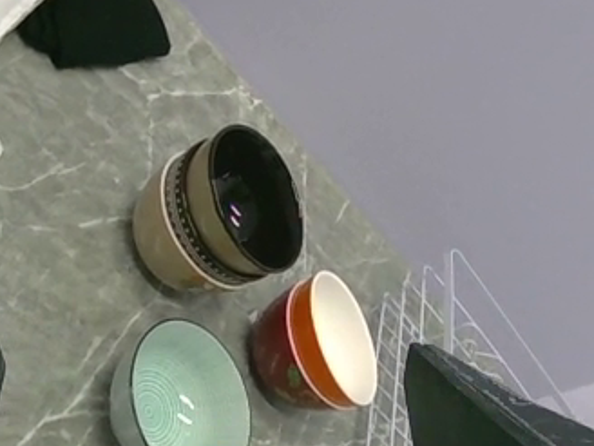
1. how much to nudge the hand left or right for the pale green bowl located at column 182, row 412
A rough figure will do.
Looks like 0.03 meters to the left.
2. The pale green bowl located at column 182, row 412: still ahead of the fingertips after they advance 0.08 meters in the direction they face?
yes
